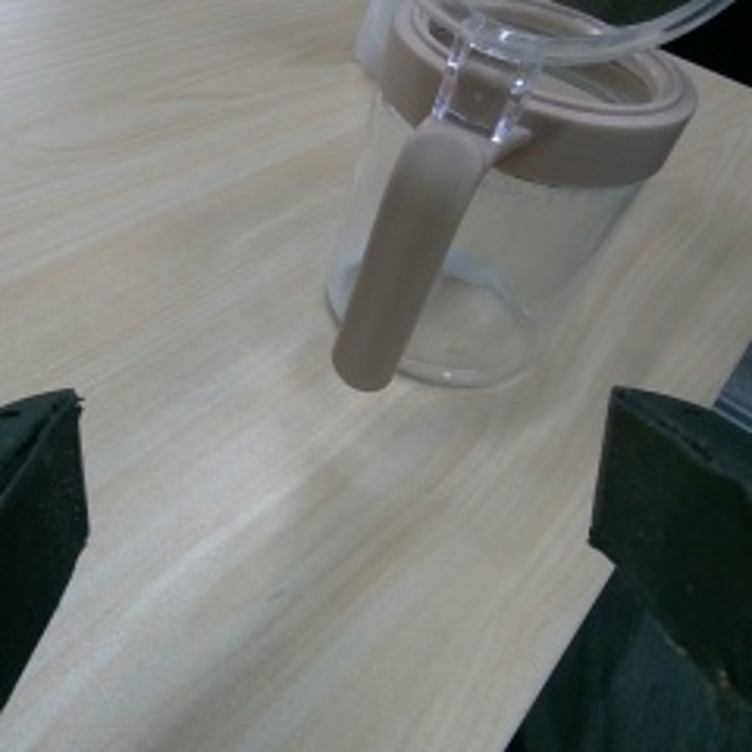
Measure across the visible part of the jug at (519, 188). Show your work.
Physical size: about 6.9 cm
Opposite edges: (365, 152), (621, 213)
Apparent size = sqrt((621 - 365)^2 + (213 - 152)^2) = 263 px
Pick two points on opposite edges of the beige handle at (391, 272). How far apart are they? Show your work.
Physical size: about 6.7 cm
Opposite edges: (335, 372), (471, 132)
Apparent size = sqrt((471 - 335)^2 + (372 - 132)^2) = 276 px
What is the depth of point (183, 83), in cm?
32.8
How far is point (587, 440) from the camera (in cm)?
21.2
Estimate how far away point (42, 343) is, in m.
0.202
